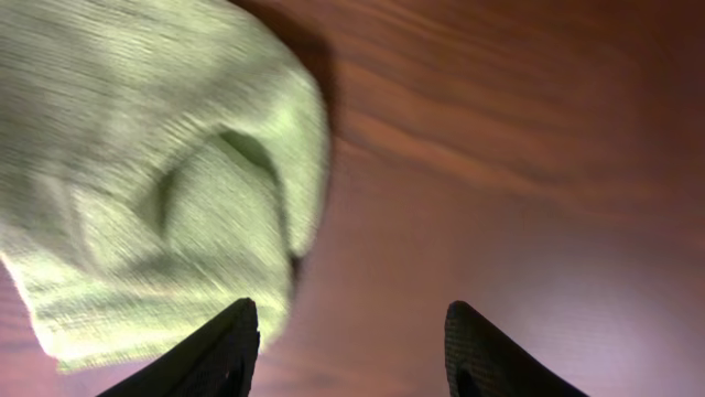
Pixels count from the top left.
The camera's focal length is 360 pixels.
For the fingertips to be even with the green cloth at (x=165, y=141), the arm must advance 0.121 metres.
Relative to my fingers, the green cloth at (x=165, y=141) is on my left.
